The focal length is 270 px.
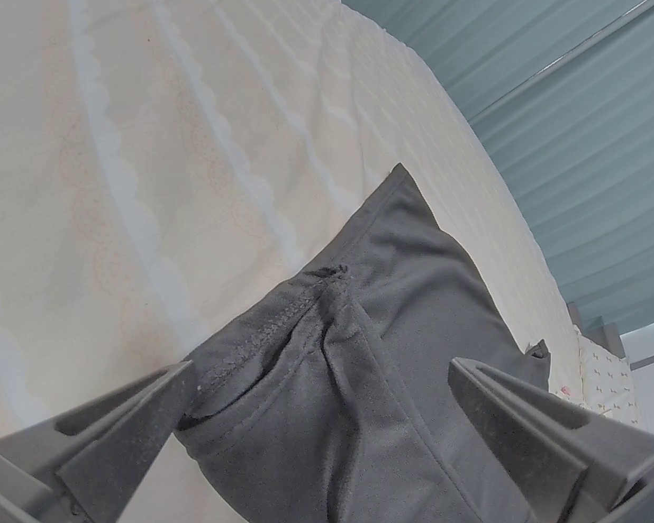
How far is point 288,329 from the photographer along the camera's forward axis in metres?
0.14

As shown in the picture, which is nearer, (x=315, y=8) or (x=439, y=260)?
(x=439, y=260)

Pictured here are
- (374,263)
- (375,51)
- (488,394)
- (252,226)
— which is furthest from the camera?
(375,51)

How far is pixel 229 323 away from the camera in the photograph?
4.99 inches

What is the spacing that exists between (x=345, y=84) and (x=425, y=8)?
1.56 metres

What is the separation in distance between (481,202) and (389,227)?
1.522 ft

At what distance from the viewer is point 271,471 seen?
0.11 meters

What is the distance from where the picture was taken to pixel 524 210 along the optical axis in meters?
1.35

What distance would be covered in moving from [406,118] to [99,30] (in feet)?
1.50

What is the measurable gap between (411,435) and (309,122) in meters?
0.27

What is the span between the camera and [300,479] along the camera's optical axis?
116 mm

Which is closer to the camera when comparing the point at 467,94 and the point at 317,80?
the point at 317,80

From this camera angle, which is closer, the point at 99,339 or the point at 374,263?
the point at 99,339

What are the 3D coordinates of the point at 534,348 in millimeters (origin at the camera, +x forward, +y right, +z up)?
(432, 382, -168)

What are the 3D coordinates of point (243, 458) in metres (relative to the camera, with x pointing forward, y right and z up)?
(0.106, -0.036, -0.088)

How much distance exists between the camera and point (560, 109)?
1.01m

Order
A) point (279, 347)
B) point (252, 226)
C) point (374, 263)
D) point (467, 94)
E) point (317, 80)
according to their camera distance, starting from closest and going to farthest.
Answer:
point (279, 347)
point (252, 226)
point (374, 263)
point (317, 80)
point (467, 94)

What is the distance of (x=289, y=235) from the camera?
175mm

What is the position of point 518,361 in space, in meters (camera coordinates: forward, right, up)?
(0.372, 0.298, -0.163)

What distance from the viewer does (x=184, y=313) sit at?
0.12m

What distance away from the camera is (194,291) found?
0.12 metres

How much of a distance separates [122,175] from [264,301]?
0.322 feet

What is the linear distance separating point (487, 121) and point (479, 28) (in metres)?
0.52
